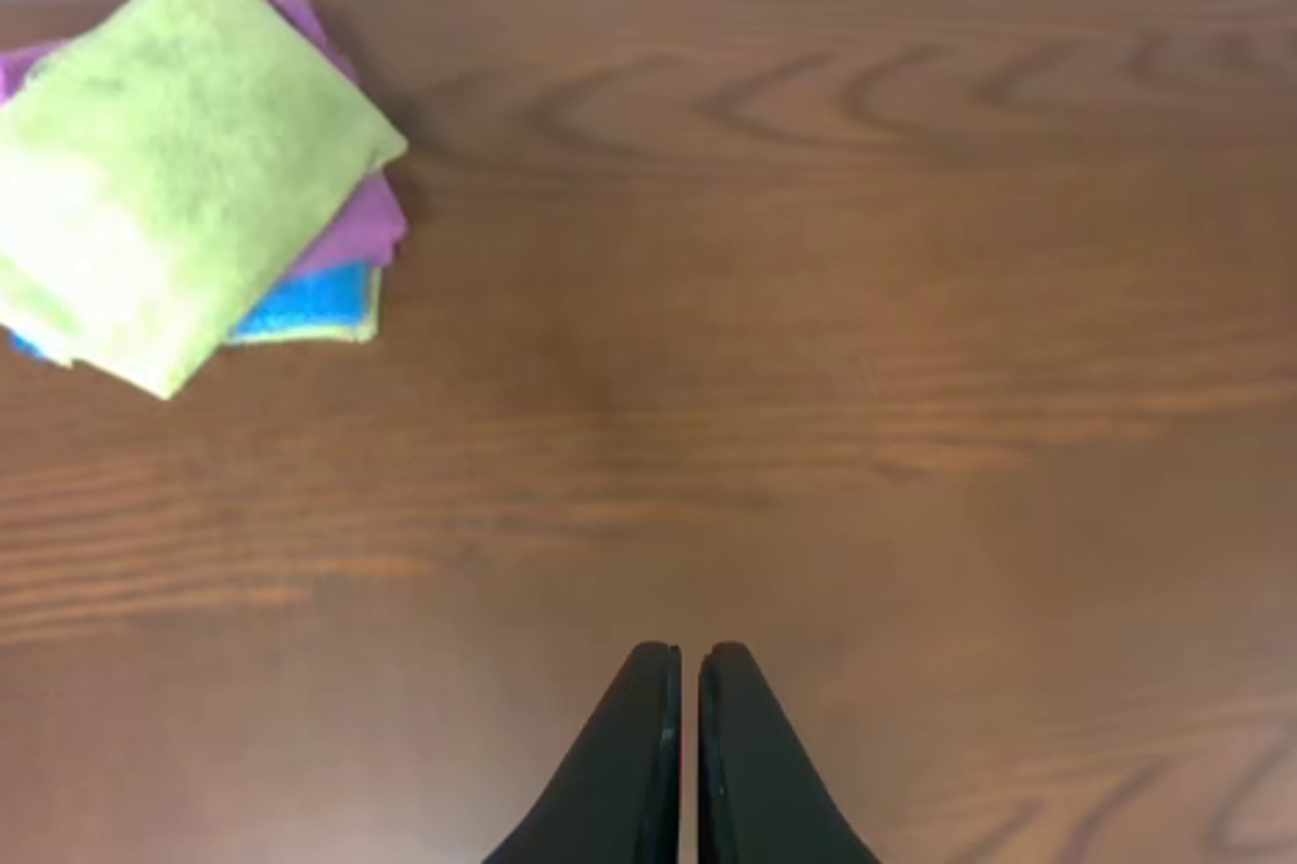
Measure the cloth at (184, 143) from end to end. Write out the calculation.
Real size ~ 15.9 cm
Opposite edges: (24, 311), (293, 30)
Size in pixels = sqrt((293 - 24)**2 + (311 - 30)**2) = 389 px
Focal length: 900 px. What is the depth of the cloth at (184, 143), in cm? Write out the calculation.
Distance = focal length * real size / size in pixels = 900 * 15.9 / 389 = 36.8 cm
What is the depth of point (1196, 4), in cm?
69.1
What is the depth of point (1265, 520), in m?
0.553
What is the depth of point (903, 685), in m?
0.472
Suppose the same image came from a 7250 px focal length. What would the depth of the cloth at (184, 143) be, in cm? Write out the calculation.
Distance = focal length * real size / size in pixels = 7250 * 15.9 / 389 = 296.3 cm
